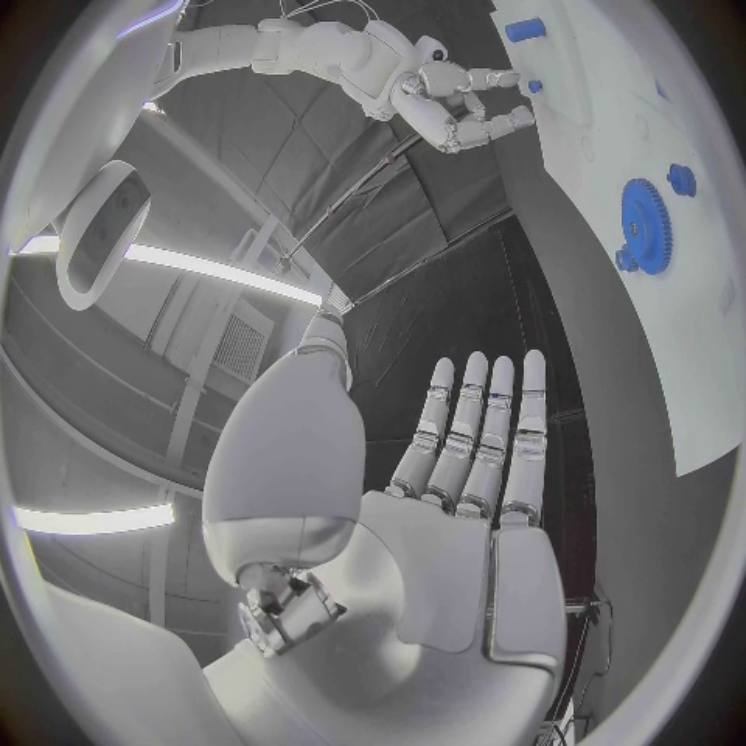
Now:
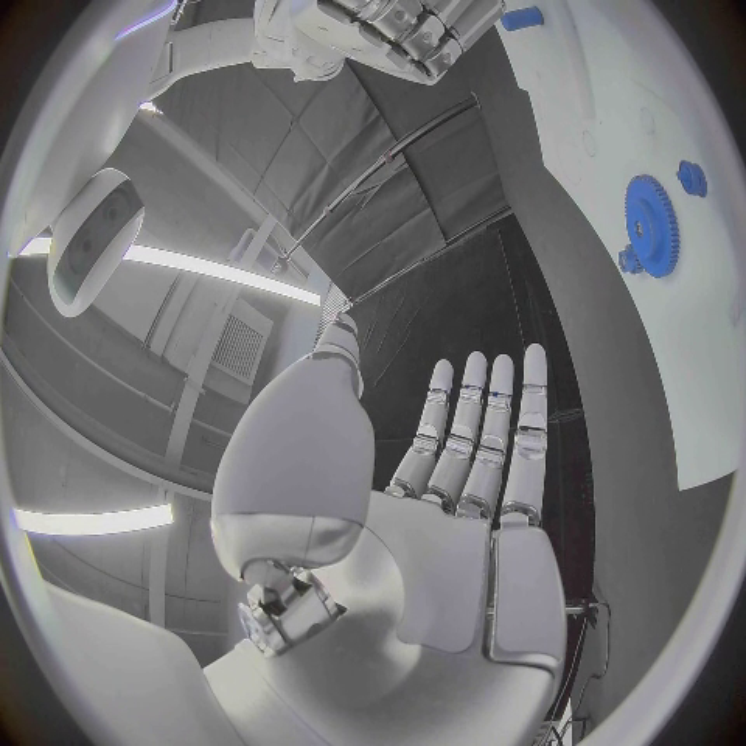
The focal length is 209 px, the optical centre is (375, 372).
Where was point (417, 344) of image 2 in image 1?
[418, 344]
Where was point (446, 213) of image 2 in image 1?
[448, 214]
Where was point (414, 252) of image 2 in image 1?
[415, 253]
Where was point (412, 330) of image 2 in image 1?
[414, 330]
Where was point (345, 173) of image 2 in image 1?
[347, 174]
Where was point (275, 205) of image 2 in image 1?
[277, 206]
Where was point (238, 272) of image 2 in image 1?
[239, 272]
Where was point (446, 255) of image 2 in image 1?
[448, 256]
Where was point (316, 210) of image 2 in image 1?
[318, 211]
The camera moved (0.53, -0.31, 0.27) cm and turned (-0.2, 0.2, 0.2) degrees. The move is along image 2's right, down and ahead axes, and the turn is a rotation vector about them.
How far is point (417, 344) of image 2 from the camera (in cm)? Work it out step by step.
Same point in image 1: (418, 344)
Lens distortion: small
Corrected for the turn = (418, 344) rotated by (0.2, -0.2, -0.2) degrees = (417, 343)
Shift in y = 343 - 344 = -1 px, too small to triangulate
Estimated depth ≈ 105.7 cm
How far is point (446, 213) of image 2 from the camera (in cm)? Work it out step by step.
Same point in image 1: (448, 214)
Lens distortion: too large to triangulate
Estimated depth ≈ 106.5 cm
